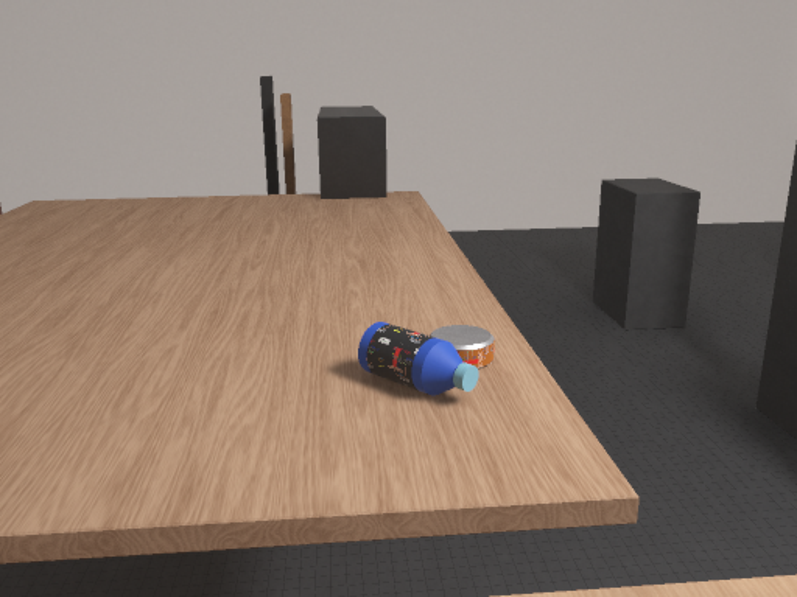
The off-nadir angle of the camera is 72°.
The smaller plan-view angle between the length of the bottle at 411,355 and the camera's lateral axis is 43°.
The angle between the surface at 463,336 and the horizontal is 0°.
